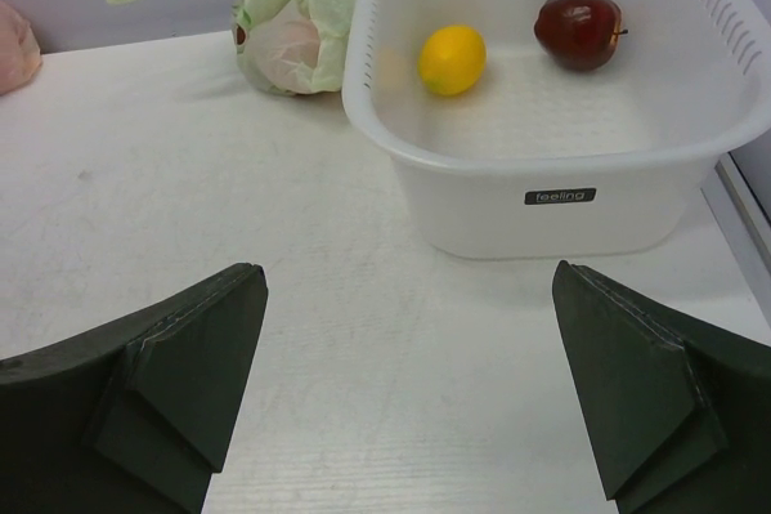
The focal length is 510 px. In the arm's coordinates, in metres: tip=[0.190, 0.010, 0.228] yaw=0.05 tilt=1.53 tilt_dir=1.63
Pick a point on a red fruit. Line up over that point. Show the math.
Red fruit: at (579, 31)
Going straight down, the gripper lands at: (446, 448)
Error right in the picture ≈ 0.152 m
Error up in the picture ≈ 0.366 m
Picture right, in the arm's axes = (cos(yaw), sin(yaw)) = (cos(0.05), sin(0.05)) = (0.999, 0.050)
Picture up, in the arm's axes = (-sin(yaw), cos(yaw)) = (-0.050, 0.999)
Move = error right · picture right + error up · picture up = 0.152 · (0.999, 0.050) + 0.366 · (-0.050, 0.999) = (0.134, 0.373) m
New position = tip + move = (0.190, 0.010) + (0.134, 0.373) = (0.324, 0.383) m
Distance to move = √(0.134² + 0.373²) = 0.396 m
Lined up to begin with (within 0.02 m)? 0.396 ≥ 0.02, so no
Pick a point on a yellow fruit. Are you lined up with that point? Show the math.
Yellow fruit: at (453, 56)
Going straight down, the gripper lands at: (446, 448)
Error right in the picture ≈ 0.026 m
Error up in the picture ≈ 0.349 m
Picture right, in the arm's axes = (cos(yaw), sin(yaw)) = (cos(0.05), sin(0.05)) = (0.999, 0.050)
Picture up, in the arm's axes = (-sin(yaw), cos(yaw)) = (-0.050, 0.999)
Move = error right · picture right + error up · picture up = 0.026 · (0.999, 0.050) + 0.349 · (-0.050, 0.999) = (0.009, 0.350) m
New position = tip + move = (0.190, 0.010) + (0.009, 0.350) = (0.199, 0.360) m
Distance to move = √(0.009² + 0.350²) = 0.350 m
Lined up (within 0.02 m)? 0.350 ≥ 0.02, so no
